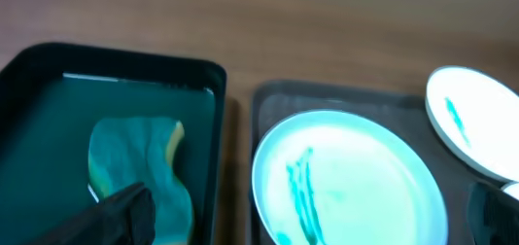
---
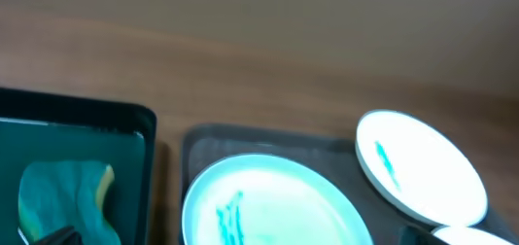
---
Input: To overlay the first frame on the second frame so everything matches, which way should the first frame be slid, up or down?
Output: Down.
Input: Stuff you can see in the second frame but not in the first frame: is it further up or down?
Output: Up.
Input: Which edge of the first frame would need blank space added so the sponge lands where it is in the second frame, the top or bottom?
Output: Top.
